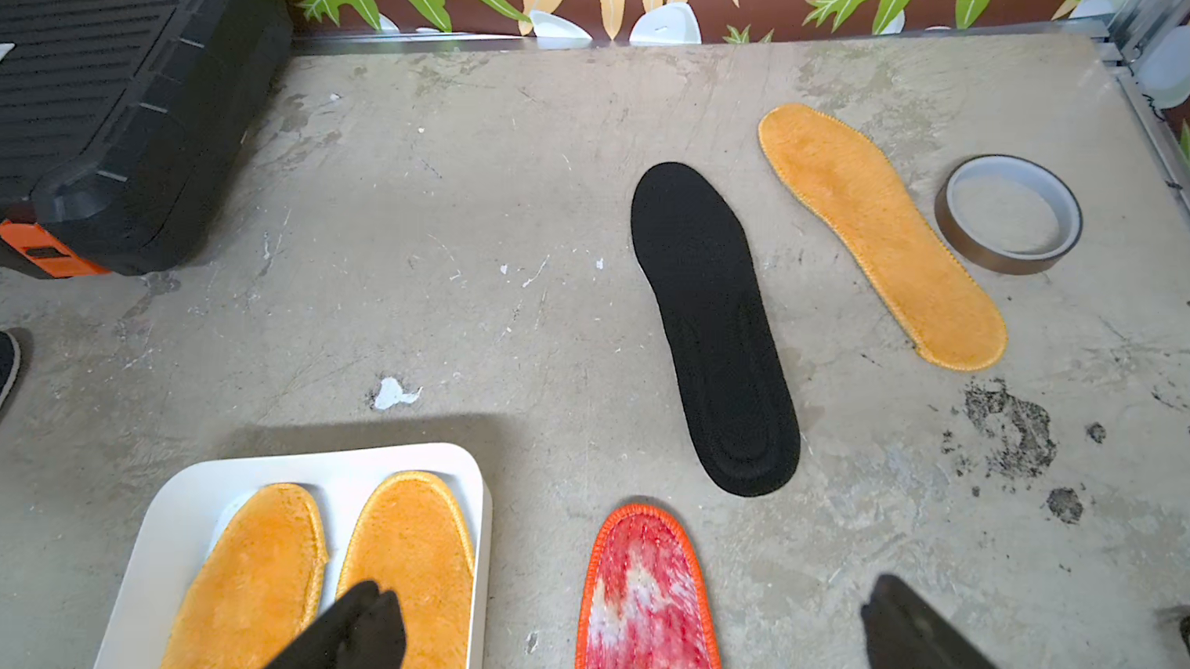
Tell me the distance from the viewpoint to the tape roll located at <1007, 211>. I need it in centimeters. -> roughly 37.7 centimeters
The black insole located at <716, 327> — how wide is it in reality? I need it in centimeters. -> roughly 6.6 centimeters
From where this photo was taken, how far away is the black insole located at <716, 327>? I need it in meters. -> roughly 0.348 meters
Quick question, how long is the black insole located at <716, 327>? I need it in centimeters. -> roughly 23.7 centimeters
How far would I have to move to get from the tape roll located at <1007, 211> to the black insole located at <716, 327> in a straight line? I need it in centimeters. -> roughly 22.8 centimeters
